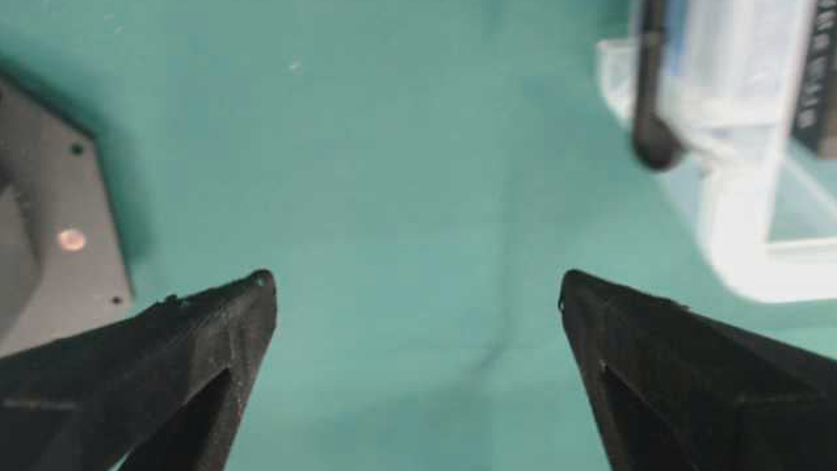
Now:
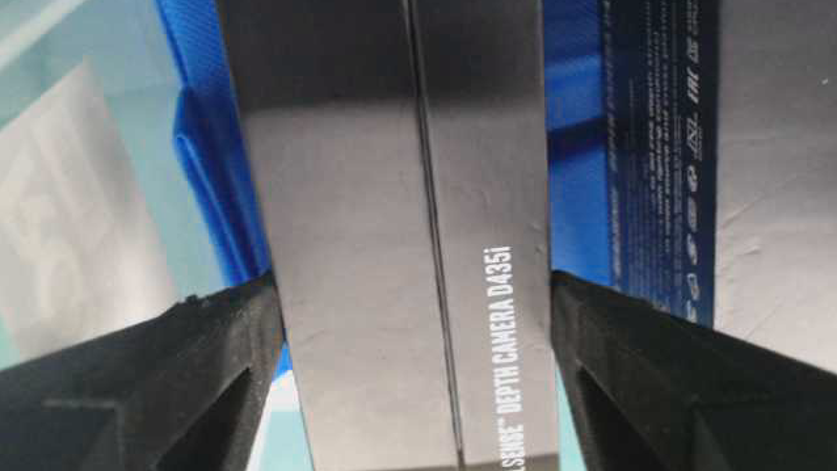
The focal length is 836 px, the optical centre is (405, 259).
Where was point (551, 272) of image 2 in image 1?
on the gripper
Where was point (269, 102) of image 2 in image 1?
out of view
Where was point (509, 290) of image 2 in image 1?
out of view
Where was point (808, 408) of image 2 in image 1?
on the gripper
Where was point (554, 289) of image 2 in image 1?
on the gripper
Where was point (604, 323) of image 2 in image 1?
on the gripper
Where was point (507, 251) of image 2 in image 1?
out of view
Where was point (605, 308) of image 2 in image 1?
on the gripper
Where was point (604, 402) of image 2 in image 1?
on the gripper
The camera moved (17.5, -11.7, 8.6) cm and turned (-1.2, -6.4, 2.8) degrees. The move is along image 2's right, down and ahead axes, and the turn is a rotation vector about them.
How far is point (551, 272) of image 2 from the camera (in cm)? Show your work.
Match in image 1: it moves with the camera, so can't triangulate
Depth by eye ≈ 15.4 cm
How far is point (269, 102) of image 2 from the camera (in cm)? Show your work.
Match in image 1: out of view, so can't triangulate
Depth by eye ≈ 13.4 cm
